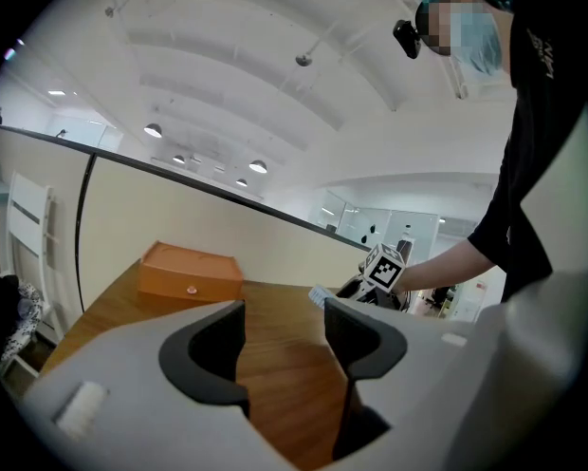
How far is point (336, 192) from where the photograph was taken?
13.610ft

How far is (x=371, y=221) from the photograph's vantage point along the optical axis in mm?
4023

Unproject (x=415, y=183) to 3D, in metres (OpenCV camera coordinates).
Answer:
(3.049, -1.262, 2.850)

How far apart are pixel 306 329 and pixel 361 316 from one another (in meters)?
0.337

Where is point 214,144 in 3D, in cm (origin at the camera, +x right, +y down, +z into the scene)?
(-265.9, -306.0, 394.6)

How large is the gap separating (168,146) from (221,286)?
624.5 cm

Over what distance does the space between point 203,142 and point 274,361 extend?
5.802 meters

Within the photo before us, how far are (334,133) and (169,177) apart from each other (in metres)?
3.974

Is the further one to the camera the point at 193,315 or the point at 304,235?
the point at 304,235

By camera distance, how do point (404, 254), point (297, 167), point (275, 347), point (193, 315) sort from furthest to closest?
point (297, 167) → point (404, 254) → point (275, 347) → point (193, 315)

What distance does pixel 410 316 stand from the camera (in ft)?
0.224

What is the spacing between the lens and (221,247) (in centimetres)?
43.9

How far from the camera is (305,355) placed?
25.0 centimetres

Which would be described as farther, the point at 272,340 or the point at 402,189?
the point at 402,189

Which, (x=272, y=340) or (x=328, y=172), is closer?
(x=272, y=340)

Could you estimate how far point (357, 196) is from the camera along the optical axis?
4.312 metres

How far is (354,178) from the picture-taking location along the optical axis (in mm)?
2459

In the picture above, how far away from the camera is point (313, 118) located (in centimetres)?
280.8

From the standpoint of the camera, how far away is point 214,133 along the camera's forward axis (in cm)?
359.3

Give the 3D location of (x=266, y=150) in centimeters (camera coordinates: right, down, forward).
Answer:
(-88.9, -284.0, 430.1)

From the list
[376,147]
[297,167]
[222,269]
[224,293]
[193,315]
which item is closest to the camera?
[193,315]

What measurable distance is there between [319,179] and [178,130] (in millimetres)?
4856

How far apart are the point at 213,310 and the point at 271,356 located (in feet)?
0.738
